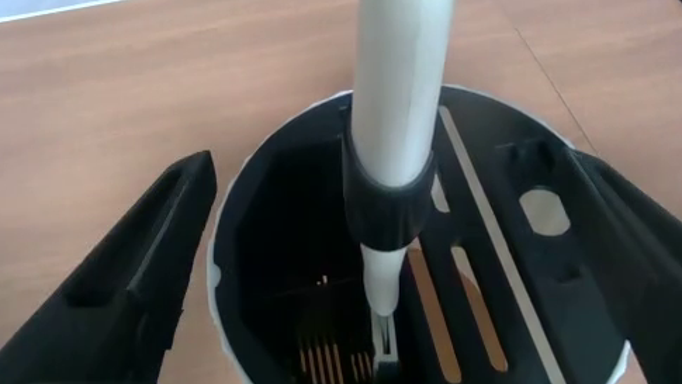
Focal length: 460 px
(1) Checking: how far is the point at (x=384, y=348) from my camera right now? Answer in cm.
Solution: It's 14.4 cm away.
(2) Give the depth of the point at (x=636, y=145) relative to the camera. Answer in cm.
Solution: 41.4 cm, roughly.
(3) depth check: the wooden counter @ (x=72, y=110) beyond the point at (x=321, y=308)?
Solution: Yes
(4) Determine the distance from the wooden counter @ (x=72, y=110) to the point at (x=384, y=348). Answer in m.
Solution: About 0.459 m apart.
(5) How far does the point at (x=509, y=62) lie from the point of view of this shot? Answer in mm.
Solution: That's 483 mm.
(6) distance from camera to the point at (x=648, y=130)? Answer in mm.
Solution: It's 424 mm away.
